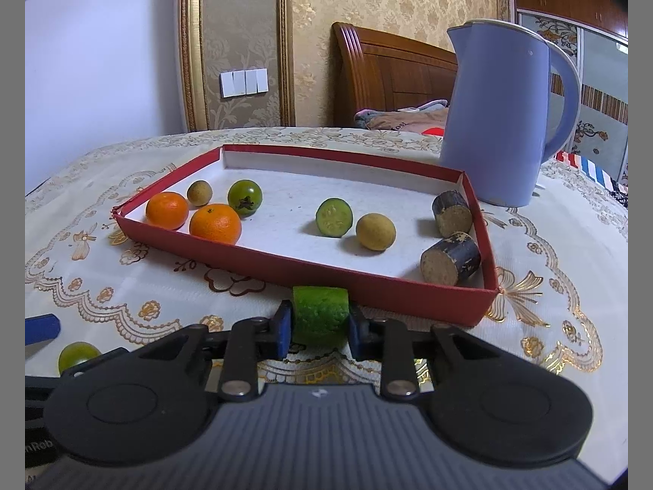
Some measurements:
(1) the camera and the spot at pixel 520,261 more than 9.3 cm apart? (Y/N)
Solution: Y
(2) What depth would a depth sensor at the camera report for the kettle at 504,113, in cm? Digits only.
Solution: 25.2
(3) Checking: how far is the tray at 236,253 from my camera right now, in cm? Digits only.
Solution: 18.3
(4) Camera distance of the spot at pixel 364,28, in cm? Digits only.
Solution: 99.1
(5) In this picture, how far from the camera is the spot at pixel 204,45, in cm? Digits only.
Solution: 69.5
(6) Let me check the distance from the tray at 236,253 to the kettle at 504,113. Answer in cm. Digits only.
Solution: 32.1
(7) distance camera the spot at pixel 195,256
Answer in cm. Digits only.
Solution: 20.8
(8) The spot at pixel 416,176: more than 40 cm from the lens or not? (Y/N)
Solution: N
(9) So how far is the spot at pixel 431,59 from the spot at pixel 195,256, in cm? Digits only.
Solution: 165.9
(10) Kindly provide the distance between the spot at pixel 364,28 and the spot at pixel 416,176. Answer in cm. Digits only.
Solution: 112.0
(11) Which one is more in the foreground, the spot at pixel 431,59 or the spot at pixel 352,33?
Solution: spot at pixel 352,33
